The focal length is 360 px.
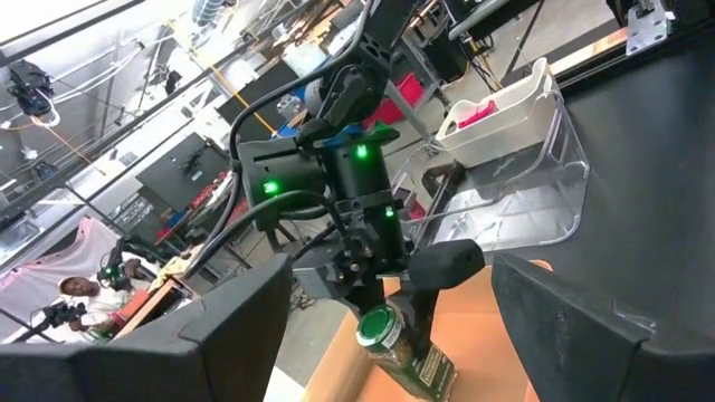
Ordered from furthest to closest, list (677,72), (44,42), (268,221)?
(44,42)
(677,72)
(268,221)

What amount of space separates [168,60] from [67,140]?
5.056 feet

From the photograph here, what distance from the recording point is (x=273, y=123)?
170.09 inches

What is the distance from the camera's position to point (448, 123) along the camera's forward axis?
70.6cm

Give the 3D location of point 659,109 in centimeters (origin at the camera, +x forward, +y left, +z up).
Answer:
(44.9, -37.5, 11.8)

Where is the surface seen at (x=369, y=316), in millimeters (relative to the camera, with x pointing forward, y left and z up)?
(343, -8, -106)

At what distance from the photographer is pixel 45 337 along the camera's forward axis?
236.9 cm

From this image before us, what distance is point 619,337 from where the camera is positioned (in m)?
0.061

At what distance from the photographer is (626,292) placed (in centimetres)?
31.3

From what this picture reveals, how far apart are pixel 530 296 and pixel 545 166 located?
13.12 inches

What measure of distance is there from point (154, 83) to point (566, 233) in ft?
17.831

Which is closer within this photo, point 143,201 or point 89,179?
point 143,201

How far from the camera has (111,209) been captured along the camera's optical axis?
4046 millimetres

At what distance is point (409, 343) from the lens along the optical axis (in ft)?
1.077

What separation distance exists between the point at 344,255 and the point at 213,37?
17.823 feet

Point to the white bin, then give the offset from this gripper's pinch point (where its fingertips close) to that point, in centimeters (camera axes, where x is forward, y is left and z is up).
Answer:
(516, 105), offset (43.2, -22.4, 16.8)

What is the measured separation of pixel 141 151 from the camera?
455.1 cm
